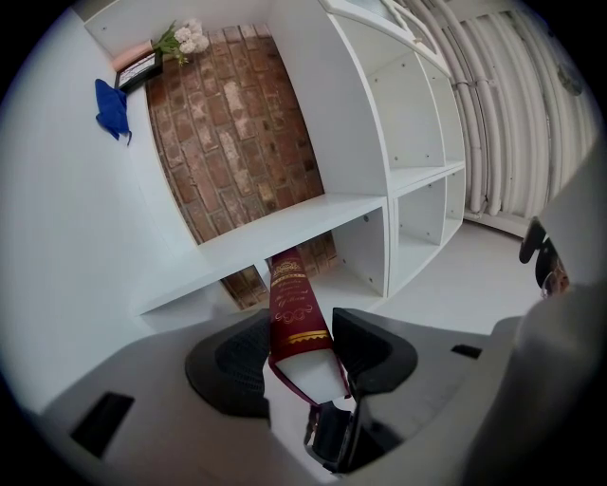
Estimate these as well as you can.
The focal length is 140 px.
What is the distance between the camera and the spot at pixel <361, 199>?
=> 25.7 centimeters
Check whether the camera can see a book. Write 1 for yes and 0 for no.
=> 1
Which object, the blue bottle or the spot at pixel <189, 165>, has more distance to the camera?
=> This photo doesn't show any blue bottle.
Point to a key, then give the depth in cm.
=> There isn't a key in this view.
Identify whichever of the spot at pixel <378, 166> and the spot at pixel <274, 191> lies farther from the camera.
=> the spot at pixel <274, 191>
